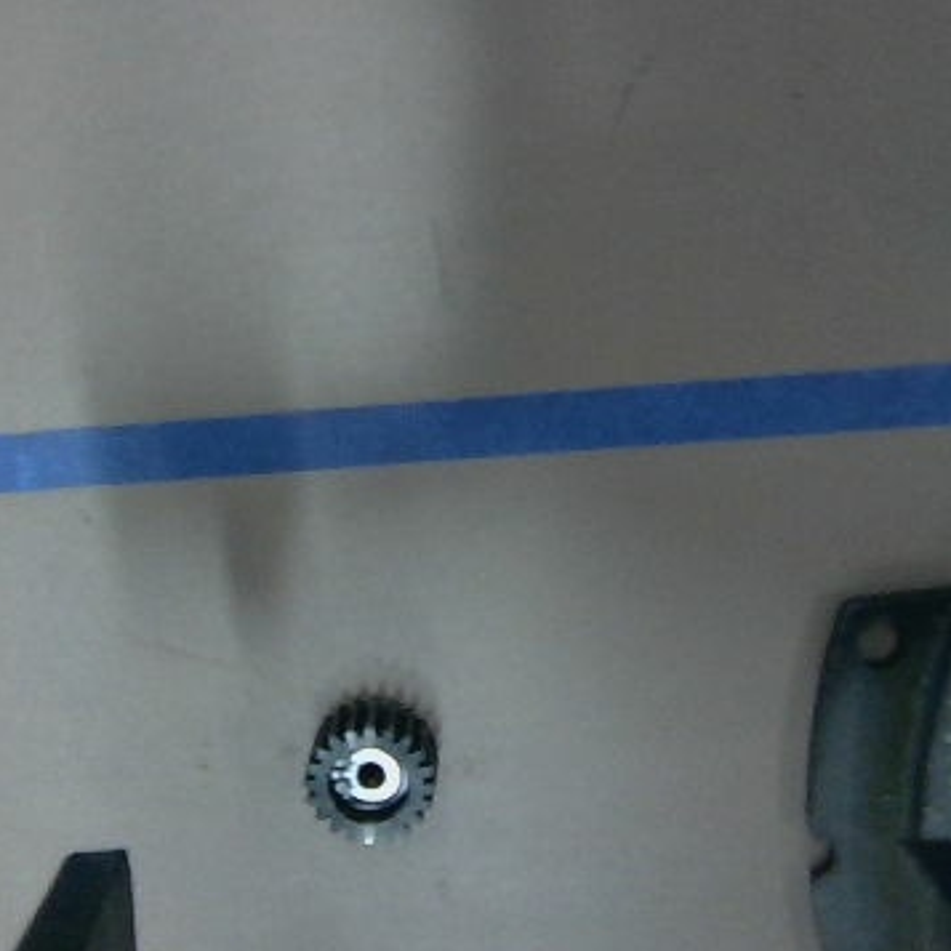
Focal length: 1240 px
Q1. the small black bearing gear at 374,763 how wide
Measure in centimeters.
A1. 2.1cm.

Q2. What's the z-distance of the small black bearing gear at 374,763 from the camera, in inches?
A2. 8.0in.

